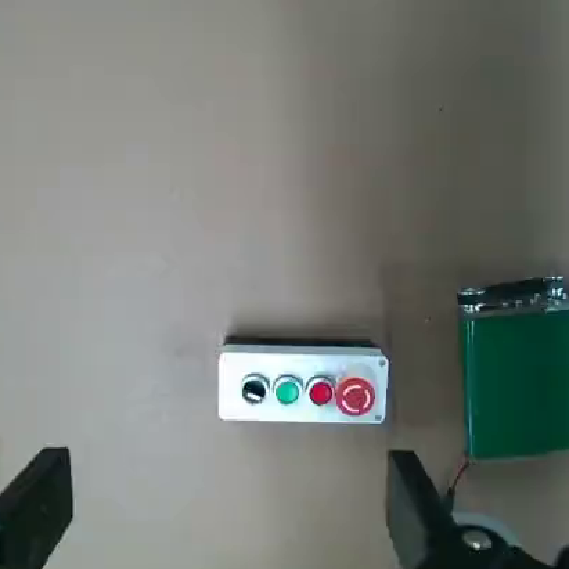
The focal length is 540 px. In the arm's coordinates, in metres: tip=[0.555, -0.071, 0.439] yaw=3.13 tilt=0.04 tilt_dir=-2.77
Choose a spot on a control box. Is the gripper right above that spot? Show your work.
Control box: pixel (302, 384)
Spot straight below the gripper: (246, 285)
Offset right in the picture ≈ 0.056 m
Offset up in the picture ≈ -0.091 m
Picture right, in the arm's axes = (cos(yaw), sin(yaw)) = (cos(3.13), sin(3.13)) = (-1.000, 0.012)
Picture up, in the arm's axes = (-sin(yaw), cos(yaw)) = (-0.012, -1.000)
Move = offset right × picture right + offset up × picture up = 0.056 × (-1.000, 0.012) + (-0.091) × (-0.012, -1.000) = (-0.055, 0.092) m
Target = tip + move = (0.555, -0.071) + (-0.055, 0.092) = (0.500, 0.021) m
Length of the move = √((-0.055)² + 0.092²) = 0.107 m
Lined up (within 0.02 m)? 0.107 ≥ 0.02, so no
